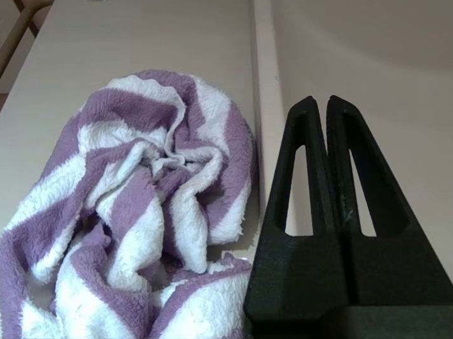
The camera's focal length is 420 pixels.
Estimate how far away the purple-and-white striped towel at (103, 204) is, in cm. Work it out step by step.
Actual span ≈ 12.8 cm
Endpoints: (20, 204), (245, 205)
Apparent span = √((245 − 20)² + (205 − 204)²) = 225 px
Distance from the camera = focal length × actual span ÷ apparent span = 420 × 12.8 ÷ 225 = 23.9 cm
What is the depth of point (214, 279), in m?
0.204
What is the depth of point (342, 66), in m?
0.437
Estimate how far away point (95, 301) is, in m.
0.183
